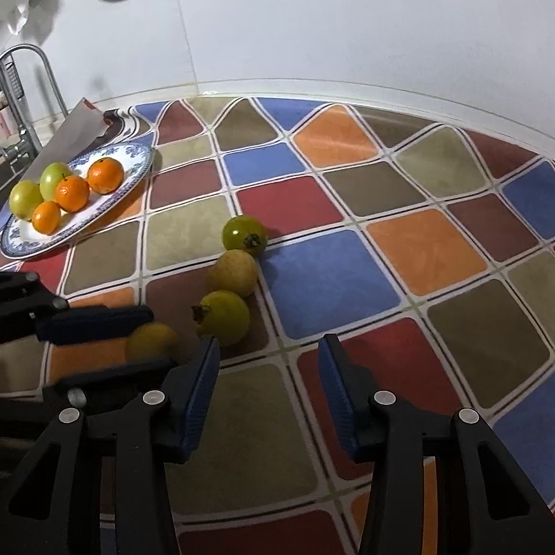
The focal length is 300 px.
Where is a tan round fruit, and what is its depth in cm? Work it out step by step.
Position in the image: (236, 271)
Edge pixels: (212, 267), (257, 277)
Span in the image = sqrt((257 - 212)**2 + (277 - 267)**2) = 46 px
True span ~ 2.5 cm
Depth = focal length * true span / span in the image = 300 * 2.5 / 46 = 16.3 cm
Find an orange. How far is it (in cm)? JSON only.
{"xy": [105, 173], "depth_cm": 25.6}
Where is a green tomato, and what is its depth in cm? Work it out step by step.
Position in the image: (244, 232)
Edge pixels: (223, 229), (267, 239)
Span in the image = sqrt((267 - 223)**2 + (239 - 229)**2) = 45 px
True span ~ 2.8 cm
Depth = focal length * true span / span in the image = 300 * 2.8 / 45 = 18.7 cm
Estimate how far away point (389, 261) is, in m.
0.17
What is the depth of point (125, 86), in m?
0.38
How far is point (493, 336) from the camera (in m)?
0.13
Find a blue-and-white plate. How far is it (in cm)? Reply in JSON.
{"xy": [20, 240], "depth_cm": 23.7}
